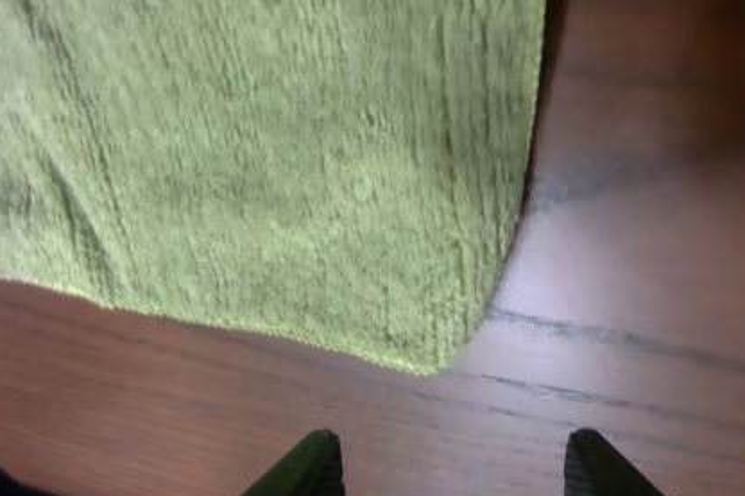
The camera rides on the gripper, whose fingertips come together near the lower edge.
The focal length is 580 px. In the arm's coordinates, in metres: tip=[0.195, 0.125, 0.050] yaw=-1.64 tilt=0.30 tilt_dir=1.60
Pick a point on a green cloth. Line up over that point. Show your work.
Green cloth: at (205, 124)
Going straight down, the gripper lands at: (522, 290)
Offset right in the picture ≈ -0.092 m
Offset up in the picture ≈ 0.037 m
Picture right, in the arm's axes = (cos(yaw), sin(yaw)) = (cos(-1.64), sin(-1.64)) = (-0.069, -0.998)
Picture up, in the arm's axes = (-sin(yaw), cos(yaw)) = (0.998, -0.069)
Move = offset right * picture right + offset up * picture up = -0.092 * (-0.069, -0.998) + 0.037 * (0.998, -0.069) = (0.043, 0.089) m
New position = tip + move = (0.195, 0.125) + (0.043, 0.089) = (0.238, 0.214) m
Length of the move = sqrt(0.043^2 + 0.089^2) = 0.099 m
Lined up before moving (within 0.02 m)? 0.099 >= 0.02, so no
